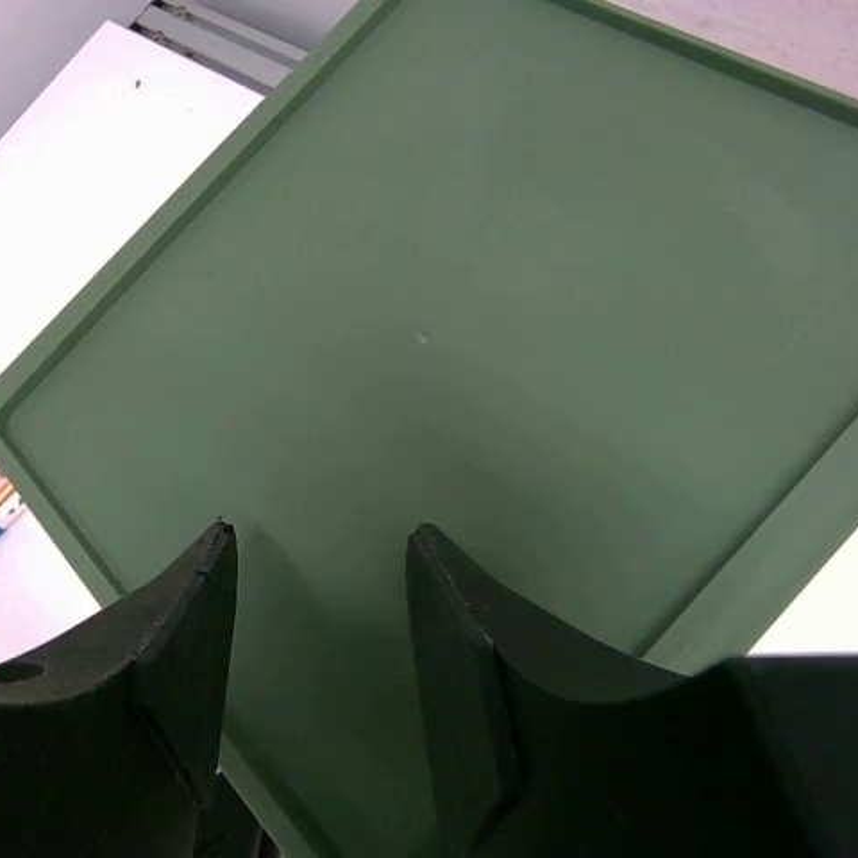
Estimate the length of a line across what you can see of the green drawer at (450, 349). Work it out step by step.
Real size ≈ 17.9 cm
Endpoints: (231, 136), (750, 641)
Size in the image = √((750 - 231)² + (641 - 136)²) = 724 px
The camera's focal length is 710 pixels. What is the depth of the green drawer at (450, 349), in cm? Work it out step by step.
Depth = focal length × real size / size in the image = 710 × 17.9 / 724 = 17.6 cm
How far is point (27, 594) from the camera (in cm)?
43.8
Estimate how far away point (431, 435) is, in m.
0.16
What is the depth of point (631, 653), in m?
0.13
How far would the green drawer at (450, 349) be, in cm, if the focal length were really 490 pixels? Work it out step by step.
Depth = focal length × real size / size in the image = 490 × 17.9 / 724 = 12.1 cm
